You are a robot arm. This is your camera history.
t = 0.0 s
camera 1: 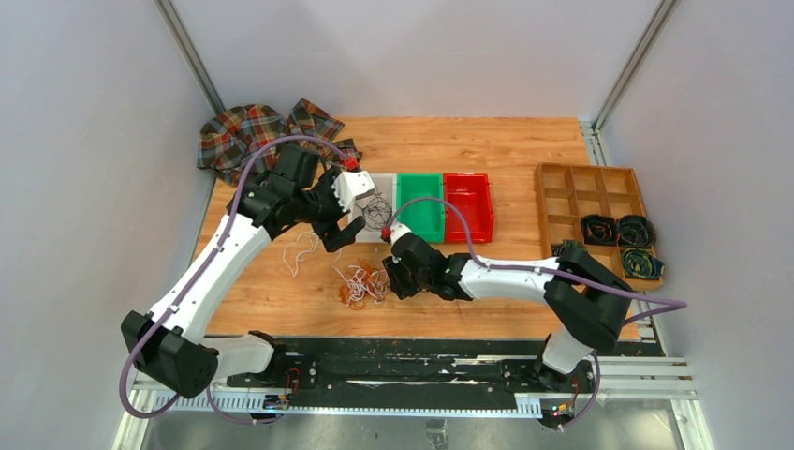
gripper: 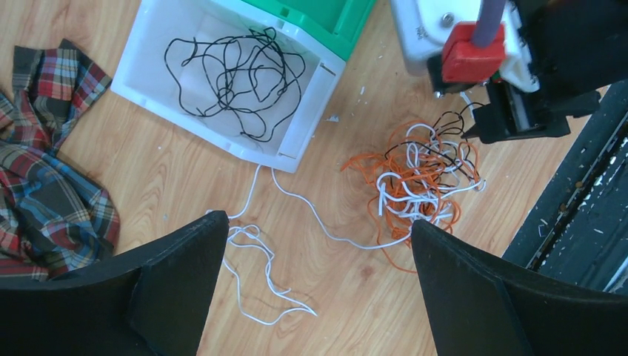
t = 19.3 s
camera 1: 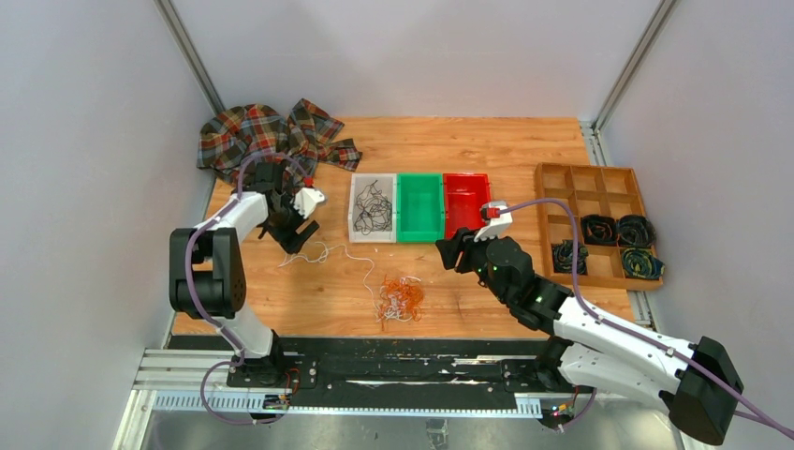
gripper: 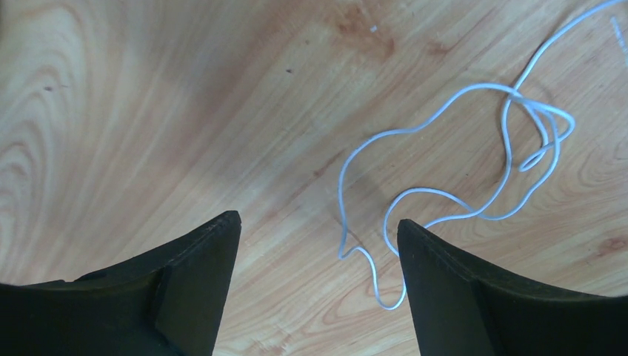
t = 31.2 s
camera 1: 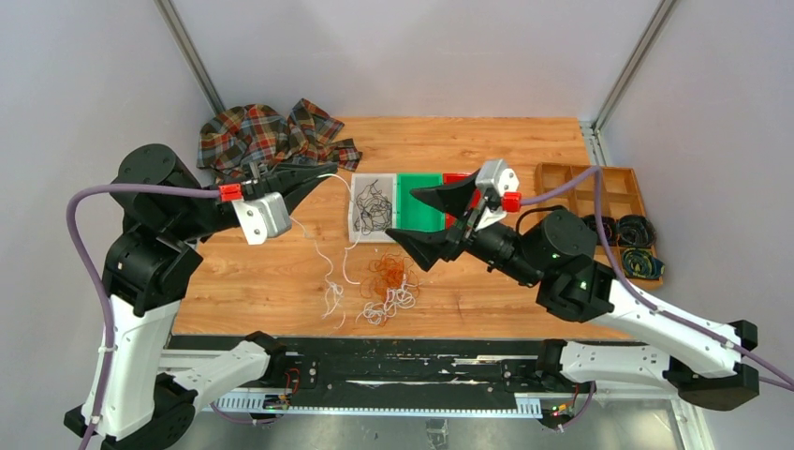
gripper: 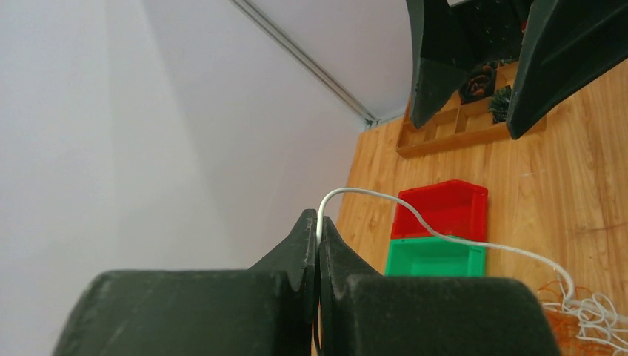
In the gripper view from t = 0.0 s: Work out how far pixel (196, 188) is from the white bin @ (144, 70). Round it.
About 5 in.
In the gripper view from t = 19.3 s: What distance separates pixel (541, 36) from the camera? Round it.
About 5 in.
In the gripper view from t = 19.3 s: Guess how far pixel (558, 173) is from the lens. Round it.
About 6 in.
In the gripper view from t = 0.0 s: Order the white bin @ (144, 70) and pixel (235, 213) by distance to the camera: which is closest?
The white bin @ (144, 70).
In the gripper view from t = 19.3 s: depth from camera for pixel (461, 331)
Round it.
About 3 in.
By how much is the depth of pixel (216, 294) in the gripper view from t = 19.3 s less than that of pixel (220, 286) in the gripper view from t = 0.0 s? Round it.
10 in.
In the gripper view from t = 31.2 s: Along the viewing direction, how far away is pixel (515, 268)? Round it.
About 22 in.
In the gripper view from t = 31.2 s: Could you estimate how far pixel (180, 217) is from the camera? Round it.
About 27 in.
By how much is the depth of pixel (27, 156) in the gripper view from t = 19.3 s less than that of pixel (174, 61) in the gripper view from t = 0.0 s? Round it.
6 in.
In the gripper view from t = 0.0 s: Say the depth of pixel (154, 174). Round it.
About 15 in.
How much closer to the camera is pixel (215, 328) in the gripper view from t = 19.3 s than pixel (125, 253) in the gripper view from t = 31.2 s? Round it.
20 in.
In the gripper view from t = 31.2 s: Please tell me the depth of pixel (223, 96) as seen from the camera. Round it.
About 32 in.
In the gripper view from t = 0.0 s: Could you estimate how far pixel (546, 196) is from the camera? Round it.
About 13 in.
